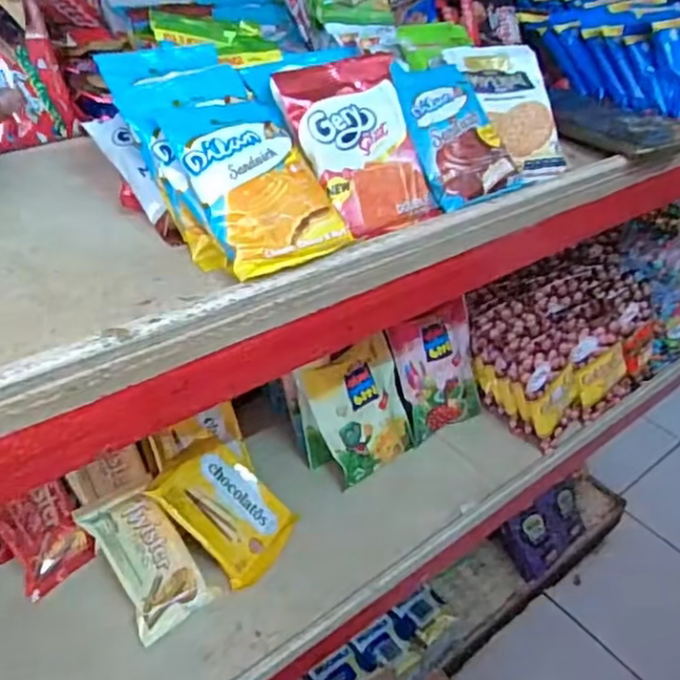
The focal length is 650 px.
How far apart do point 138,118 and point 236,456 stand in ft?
1.358

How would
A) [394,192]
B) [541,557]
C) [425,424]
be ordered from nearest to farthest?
[394,192], [425,424], [541,557]

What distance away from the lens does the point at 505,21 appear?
622 mm

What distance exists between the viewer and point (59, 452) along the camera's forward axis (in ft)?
0.928

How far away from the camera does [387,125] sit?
1.230 feet

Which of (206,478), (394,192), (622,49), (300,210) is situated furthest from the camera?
(206,478)

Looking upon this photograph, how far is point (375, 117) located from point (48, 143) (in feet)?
0.724

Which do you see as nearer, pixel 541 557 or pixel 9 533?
pixel 9 533

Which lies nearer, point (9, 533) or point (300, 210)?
point (300, 210)

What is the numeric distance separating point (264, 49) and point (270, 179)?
0.571ft

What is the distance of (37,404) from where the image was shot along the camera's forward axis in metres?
0.258

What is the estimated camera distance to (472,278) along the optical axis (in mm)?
427

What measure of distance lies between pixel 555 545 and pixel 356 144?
979 mm

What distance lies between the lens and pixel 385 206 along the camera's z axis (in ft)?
1.214

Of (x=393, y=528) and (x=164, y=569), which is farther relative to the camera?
(x=393, y=528)

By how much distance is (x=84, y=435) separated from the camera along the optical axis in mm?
287

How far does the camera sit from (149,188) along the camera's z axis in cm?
35.8

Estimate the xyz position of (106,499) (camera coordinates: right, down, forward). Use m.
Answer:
(-0.226, 0.154, 0.627)

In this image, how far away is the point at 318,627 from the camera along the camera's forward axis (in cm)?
58.7

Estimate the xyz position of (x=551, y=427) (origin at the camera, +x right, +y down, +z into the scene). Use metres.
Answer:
(0.250, 0.103, 0.767)

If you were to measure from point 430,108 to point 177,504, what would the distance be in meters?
0.422

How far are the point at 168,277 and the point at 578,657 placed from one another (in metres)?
1.156

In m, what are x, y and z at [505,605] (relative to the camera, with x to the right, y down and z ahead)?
(0.281, 0.449, 1.098)
